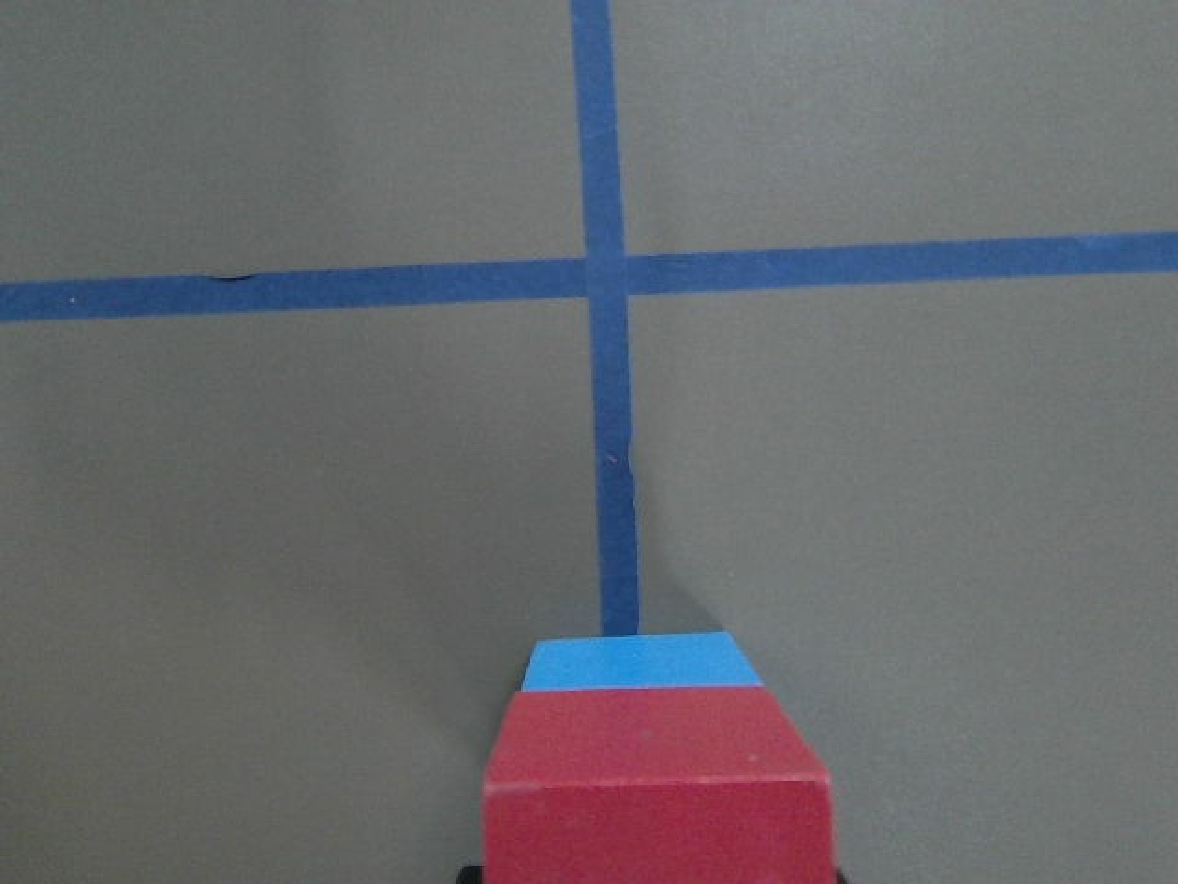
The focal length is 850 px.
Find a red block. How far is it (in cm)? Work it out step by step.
Pixel: (648, 783)
Opposite edges: (485, 785), (829, 785)
Size in pixels = 829 − 485 = 344 px
True size ≈ 5.1 cm
Distance from the camera = focal length × true size ÷ size in pixels = 850 × 5.1 ÷ 344 = 12.6 cm
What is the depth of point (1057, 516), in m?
0.22
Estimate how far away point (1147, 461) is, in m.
0.22
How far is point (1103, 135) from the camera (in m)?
0.22
